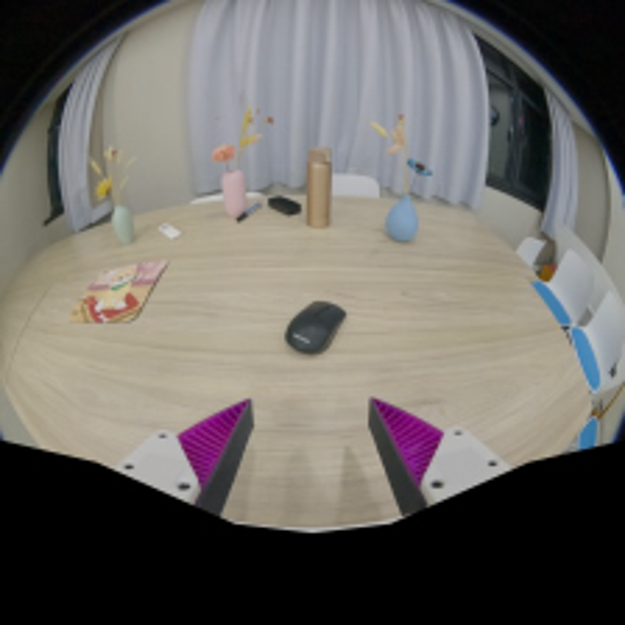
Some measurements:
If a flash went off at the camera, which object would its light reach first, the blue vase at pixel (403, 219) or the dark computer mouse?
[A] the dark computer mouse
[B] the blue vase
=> A
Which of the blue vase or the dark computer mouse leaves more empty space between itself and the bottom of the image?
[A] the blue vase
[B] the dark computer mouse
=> A
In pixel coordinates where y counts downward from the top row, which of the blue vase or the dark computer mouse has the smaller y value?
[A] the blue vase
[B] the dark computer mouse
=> A
